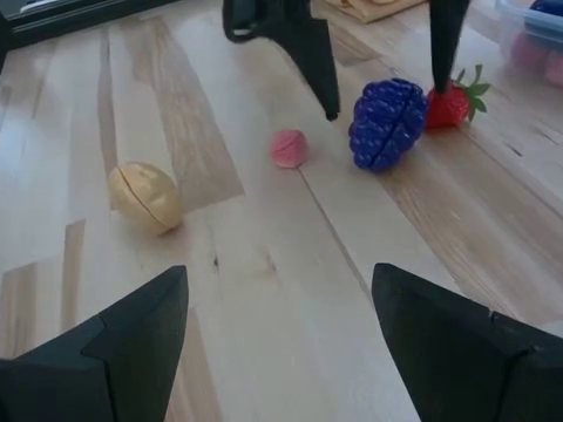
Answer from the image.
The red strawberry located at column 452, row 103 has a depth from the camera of 268 mm.
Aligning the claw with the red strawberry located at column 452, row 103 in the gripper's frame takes 136 mm to the right and 35 mm up.
